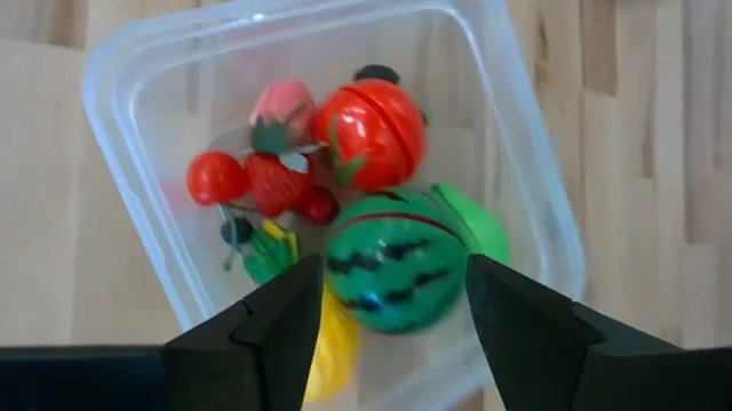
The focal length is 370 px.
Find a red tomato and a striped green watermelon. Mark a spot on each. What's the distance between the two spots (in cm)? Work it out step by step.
Red tomato: at (372, 133), depth ≈ 16.4 cm
Striped green watermelon: at (395, 263), depth ≈ 15.2 cm
Offset across the image ≈ 5.7 cm
Depth offset = 16.4 - 15.2 = 1.2 cm
Straight-line distance = √(offset across the image² + depth offset²) = √(5.7² + 1.2²) = 5.8 cm
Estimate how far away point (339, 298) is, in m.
0.163
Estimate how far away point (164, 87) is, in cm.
17.6
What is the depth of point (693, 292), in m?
0.331
